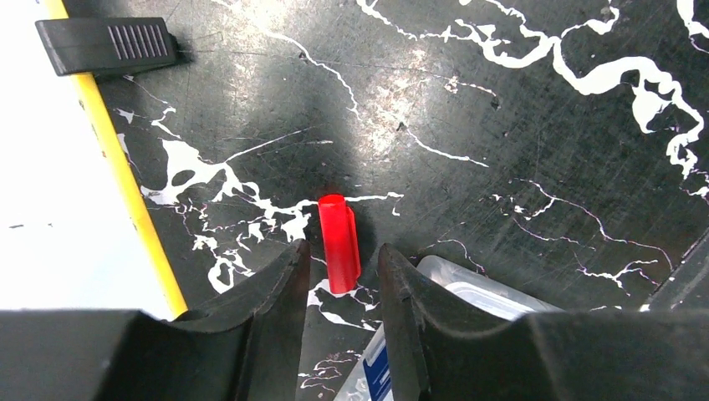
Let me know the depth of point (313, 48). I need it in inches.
5.1 inches

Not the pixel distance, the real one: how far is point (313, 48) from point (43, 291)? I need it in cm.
11.1 centimetres

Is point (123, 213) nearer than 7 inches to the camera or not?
yes

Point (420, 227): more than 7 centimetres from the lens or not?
yes

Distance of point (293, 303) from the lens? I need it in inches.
4.0 inches

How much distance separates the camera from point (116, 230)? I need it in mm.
112 millimetres

